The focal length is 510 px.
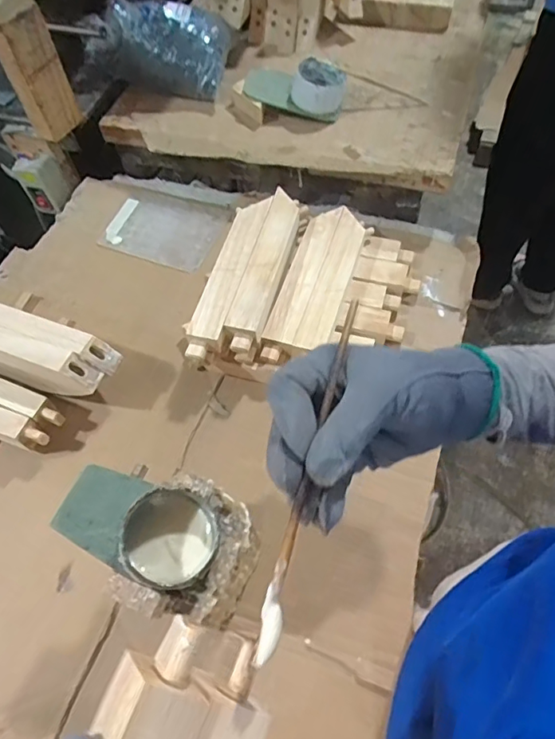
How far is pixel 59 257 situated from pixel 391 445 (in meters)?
0.777

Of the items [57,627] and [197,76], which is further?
[197,76]

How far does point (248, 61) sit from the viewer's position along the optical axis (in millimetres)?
993

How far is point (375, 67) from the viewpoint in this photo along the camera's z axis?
3.049 ft

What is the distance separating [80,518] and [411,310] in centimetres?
53.0

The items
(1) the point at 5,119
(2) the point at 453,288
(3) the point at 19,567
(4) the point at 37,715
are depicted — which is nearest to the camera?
(4) the point at 37,715

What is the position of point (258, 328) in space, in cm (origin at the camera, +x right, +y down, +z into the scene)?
(-2.4, -5.3, 65.2)

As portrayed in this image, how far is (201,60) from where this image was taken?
90.1 centimetres

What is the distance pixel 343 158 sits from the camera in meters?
0.800

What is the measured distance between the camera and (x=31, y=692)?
53.5cm

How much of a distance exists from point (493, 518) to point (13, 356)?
1223mm

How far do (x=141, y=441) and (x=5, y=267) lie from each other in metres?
0.441

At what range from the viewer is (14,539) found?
626 mm

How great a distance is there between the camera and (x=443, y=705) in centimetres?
31.8

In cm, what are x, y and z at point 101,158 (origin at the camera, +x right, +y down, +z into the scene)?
(-34.7, -41.8, 100.4)

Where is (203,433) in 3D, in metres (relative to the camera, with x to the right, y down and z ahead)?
(-0.098, 0.085, 0.675)

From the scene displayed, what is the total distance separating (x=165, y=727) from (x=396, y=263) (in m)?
0.690

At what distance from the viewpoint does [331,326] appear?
2.262ft

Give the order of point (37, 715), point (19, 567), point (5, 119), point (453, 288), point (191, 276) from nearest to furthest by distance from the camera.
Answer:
point (37, 715) < point (19, 567) < point (453, 288) < point (191, 276) < point (5, 119)

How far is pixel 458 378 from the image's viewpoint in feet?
0.920

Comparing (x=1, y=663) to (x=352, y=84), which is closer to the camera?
(x=1, y=663)

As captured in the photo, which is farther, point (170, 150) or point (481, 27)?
point (481, 27)

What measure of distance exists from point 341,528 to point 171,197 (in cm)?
67.2
